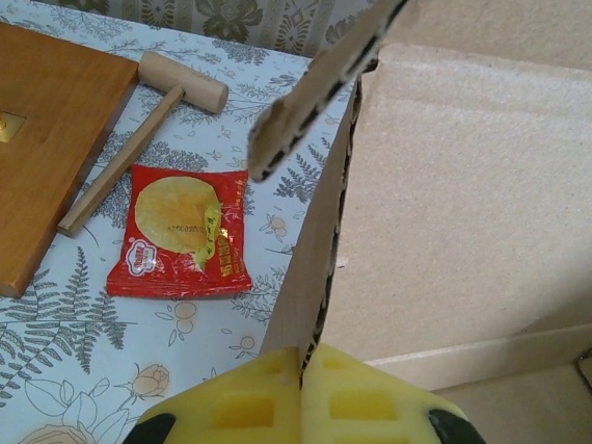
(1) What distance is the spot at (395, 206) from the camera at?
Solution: 12.4cm
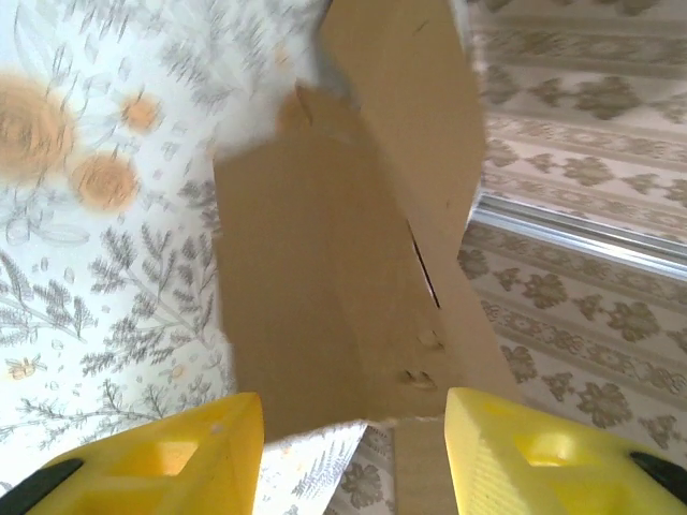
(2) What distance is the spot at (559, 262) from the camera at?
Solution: 73.0cm
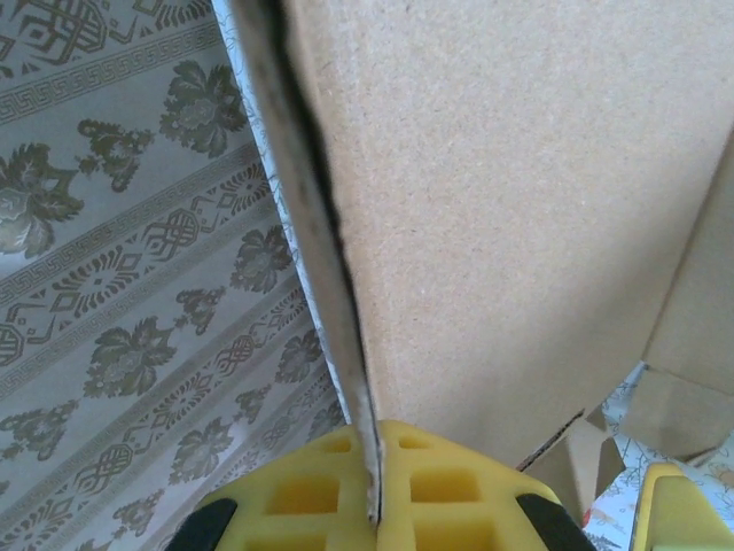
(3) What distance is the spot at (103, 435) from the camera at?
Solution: 34.2cm
